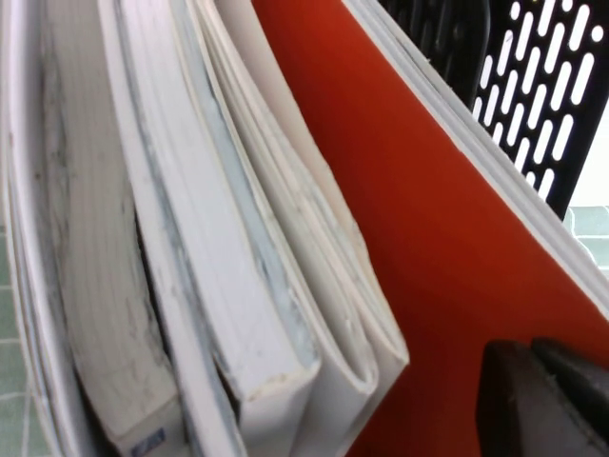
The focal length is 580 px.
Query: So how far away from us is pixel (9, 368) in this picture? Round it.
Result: 38 cm
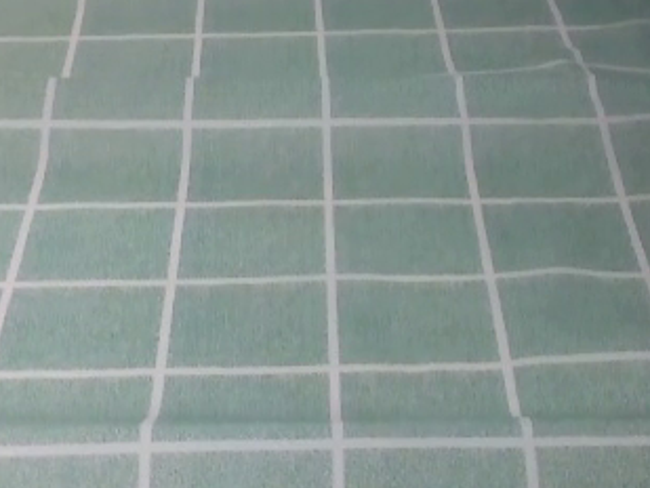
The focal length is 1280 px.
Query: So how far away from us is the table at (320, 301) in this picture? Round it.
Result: 38 cm
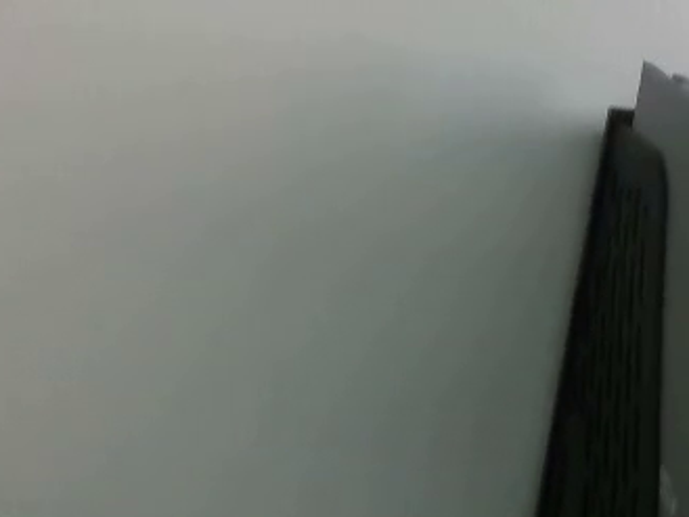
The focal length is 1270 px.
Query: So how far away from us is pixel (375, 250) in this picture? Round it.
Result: 61 cm
